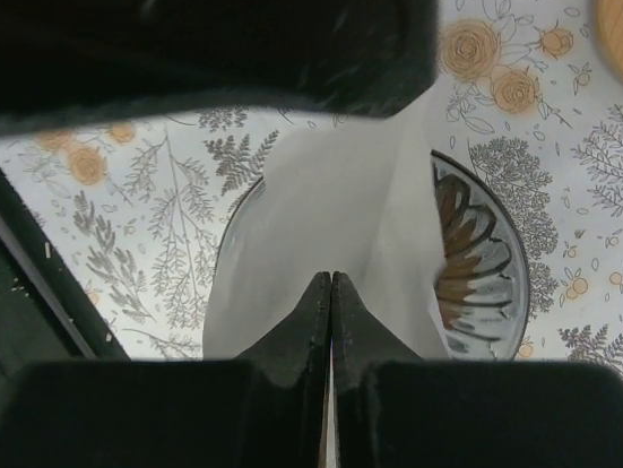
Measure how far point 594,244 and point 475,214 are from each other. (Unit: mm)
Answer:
198 mm
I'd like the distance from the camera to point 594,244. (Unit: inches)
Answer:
11.5 in
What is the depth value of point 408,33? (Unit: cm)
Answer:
5.1 cm
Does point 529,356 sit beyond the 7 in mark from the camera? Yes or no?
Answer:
Yes
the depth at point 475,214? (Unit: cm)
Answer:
15.1 cm
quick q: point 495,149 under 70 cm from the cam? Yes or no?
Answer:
Yes
